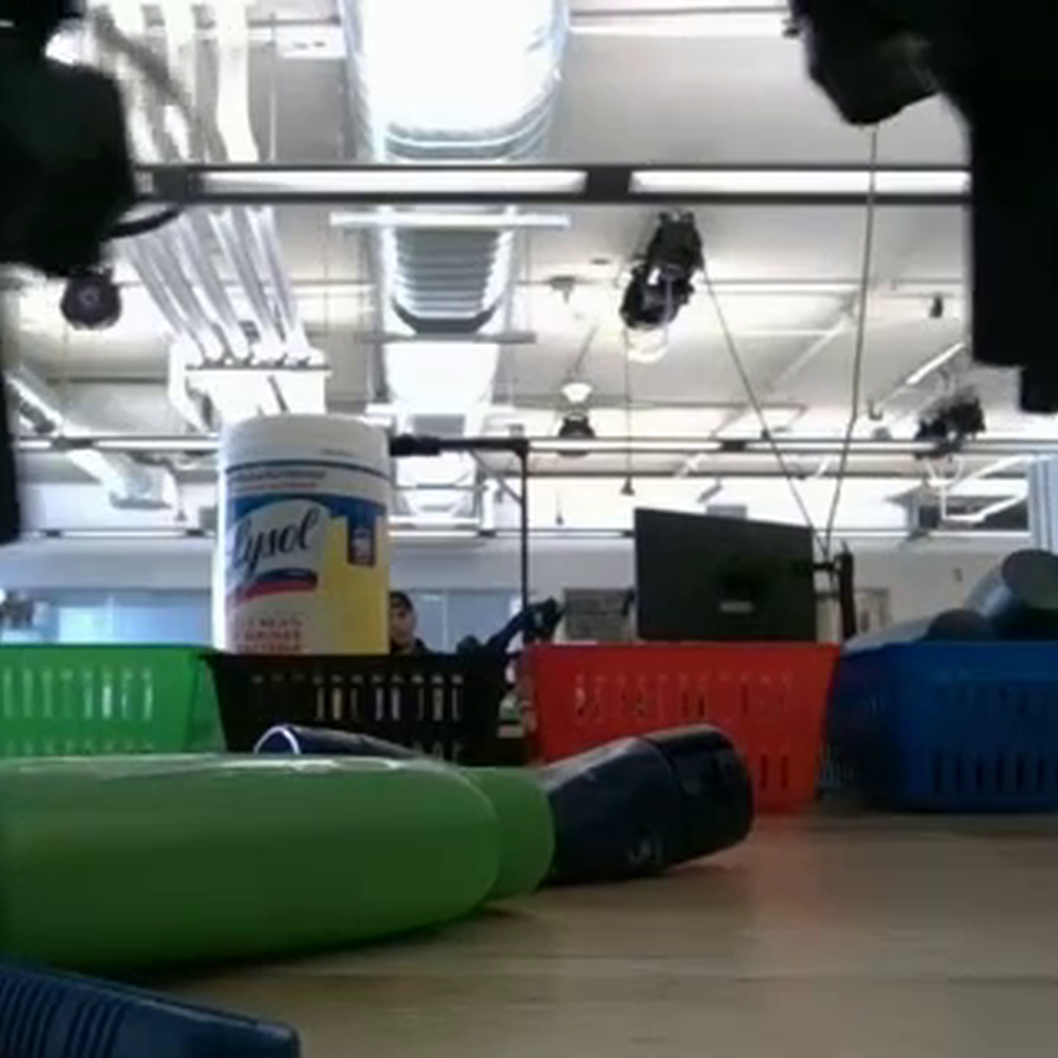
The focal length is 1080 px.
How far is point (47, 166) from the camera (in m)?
0.268
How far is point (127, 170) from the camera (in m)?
0.278
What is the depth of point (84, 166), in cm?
27.0
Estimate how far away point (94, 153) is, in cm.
26.7
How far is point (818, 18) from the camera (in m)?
0.306
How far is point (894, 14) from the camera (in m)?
0.294
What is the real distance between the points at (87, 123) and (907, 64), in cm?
23.5
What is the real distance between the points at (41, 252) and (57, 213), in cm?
1.6
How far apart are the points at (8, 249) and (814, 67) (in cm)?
23.5
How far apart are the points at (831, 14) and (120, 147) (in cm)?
20.1
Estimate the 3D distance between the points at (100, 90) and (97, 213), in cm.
3.0
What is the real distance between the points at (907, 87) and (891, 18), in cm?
3.8
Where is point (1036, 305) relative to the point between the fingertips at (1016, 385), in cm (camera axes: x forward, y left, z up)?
-3.1, 1.2, 1.3
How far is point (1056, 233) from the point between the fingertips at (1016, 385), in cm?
4.7
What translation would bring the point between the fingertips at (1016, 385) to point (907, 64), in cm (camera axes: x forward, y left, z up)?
3.2, 1.4, 10.0
